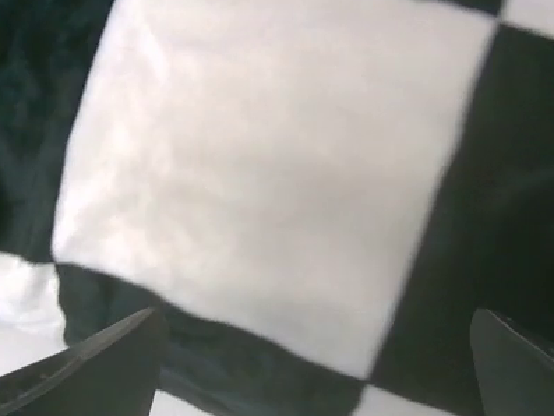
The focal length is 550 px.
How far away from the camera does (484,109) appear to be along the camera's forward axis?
20.4 centimetres

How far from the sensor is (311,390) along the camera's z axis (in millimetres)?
224

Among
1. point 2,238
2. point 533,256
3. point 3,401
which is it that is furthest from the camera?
point 2,238

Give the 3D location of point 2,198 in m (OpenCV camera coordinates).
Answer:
(-0.122, -0.003, 0.252)

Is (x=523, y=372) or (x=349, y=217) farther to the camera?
(x=349, y=217)

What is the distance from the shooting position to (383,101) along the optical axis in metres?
0.212

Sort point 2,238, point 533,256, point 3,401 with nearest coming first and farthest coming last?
point 3,401
point 533,256
point 2,238

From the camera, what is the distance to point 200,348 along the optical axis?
0.239 meters

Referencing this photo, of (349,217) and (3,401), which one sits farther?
(349,217)

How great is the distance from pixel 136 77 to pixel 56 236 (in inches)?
3.05

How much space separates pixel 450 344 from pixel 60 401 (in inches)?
5.88

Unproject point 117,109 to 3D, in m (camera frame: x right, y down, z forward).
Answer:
(-0.066, -0.040, 0.237)

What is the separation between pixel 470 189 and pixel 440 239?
0.072ft

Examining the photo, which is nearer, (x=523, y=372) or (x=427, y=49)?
(x=523, y=372)

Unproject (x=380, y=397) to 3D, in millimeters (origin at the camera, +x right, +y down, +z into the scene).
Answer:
(42, 77, 214)

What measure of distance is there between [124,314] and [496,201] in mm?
164

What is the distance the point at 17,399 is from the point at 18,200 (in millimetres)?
181

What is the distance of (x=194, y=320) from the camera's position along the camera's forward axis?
23.4 cm

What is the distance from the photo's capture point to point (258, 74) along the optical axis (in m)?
0.225

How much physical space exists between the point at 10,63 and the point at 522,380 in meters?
0.239

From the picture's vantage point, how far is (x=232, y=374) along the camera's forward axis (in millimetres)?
239

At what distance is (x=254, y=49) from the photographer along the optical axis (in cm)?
22.6

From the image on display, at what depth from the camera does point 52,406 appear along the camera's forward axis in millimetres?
91
